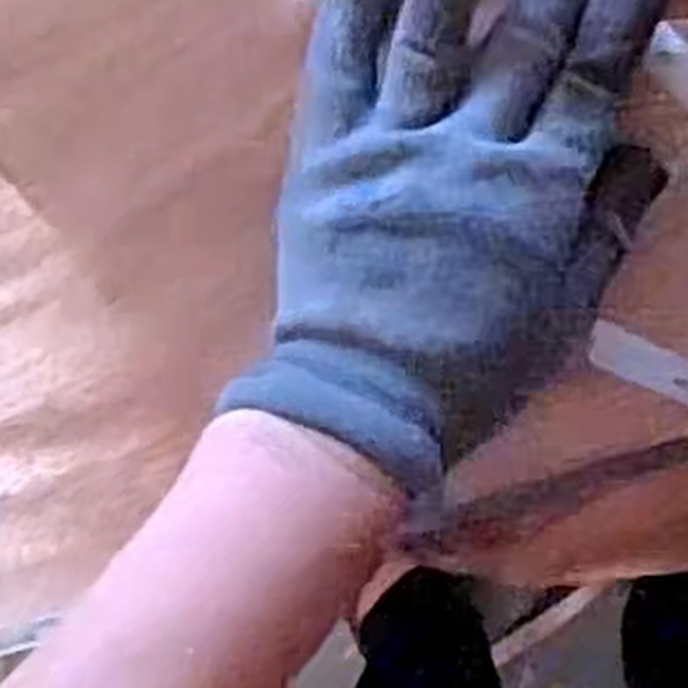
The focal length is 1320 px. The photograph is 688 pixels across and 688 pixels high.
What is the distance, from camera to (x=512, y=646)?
1178mm

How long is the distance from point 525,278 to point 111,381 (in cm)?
14.0

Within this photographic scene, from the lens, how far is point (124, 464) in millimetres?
423

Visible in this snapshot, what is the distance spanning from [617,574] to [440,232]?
34.28 inches

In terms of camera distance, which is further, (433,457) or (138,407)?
(138,407)

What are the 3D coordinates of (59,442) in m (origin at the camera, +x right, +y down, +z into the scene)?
(-0.092, 0.032, 0.423)

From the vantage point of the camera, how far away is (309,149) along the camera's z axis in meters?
0.363

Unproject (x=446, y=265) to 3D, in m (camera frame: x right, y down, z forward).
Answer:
(0.027, -0.020, 0.344)

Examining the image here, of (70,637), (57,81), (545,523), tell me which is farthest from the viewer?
(545,523)

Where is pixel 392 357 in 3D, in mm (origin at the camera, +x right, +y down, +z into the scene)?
(13, 4, 345)

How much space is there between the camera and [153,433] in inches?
16.45

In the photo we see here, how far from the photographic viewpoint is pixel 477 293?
13.57 inches

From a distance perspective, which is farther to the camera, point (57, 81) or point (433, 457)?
point (57, 81)

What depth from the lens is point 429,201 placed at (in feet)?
1.133

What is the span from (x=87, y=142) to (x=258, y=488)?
0.122 meters

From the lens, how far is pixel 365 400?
34.4 cm

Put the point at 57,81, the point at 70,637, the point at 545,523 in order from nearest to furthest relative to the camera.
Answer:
the point at 70,637, the point at 57,81, the point at 545,523

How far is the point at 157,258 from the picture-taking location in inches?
15.84

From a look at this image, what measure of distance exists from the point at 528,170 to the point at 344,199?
0.163 ft

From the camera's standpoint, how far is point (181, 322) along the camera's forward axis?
407 millimetres

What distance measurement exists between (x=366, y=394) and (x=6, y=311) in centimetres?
13.0

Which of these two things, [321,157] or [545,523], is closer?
[321,157]

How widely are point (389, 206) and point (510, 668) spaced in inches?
35.45
